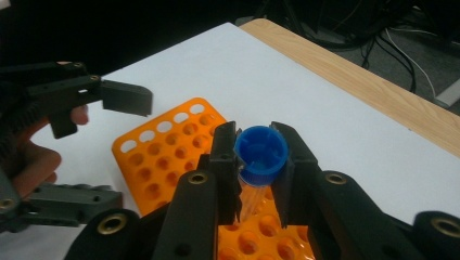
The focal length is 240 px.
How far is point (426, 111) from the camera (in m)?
0.350
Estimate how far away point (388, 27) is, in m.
1.579
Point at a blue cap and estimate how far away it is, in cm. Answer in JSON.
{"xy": [260, 145], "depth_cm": 9.2}
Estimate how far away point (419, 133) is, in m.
0.326
